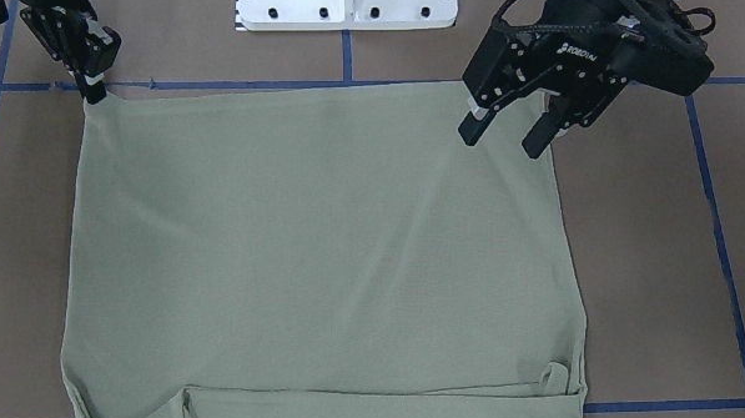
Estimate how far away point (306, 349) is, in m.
0.857
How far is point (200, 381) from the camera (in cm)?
84.0
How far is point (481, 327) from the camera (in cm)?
87.9
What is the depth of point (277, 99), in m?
0.980
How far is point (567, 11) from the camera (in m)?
0.638
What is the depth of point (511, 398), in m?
0.841
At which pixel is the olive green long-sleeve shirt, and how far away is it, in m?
(325, 379), 0.843 m
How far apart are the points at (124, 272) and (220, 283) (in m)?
0.100
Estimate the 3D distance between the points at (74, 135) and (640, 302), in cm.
64.0
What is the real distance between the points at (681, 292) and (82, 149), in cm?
66.1
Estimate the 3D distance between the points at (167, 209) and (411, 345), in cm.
29.9
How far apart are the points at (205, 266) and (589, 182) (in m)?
0.429
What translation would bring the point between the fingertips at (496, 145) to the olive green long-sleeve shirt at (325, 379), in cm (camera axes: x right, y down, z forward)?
-15.7, 21.1, 10.2
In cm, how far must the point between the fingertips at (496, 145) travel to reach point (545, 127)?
4.5
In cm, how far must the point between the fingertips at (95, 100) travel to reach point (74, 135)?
4.6
